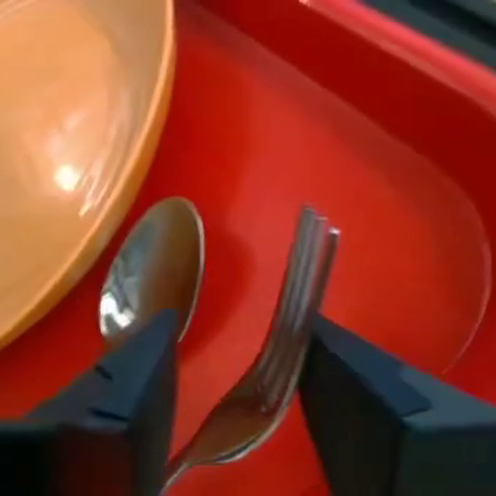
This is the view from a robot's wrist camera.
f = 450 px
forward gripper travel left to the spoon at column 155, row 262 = 4.4 cm
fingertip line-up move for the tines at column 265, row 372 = 0.5 cm right, 0.5 cm down
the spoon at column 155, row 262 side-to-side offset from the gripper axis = 2.4 cm left
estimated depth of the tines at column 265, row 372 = 9.9 cm
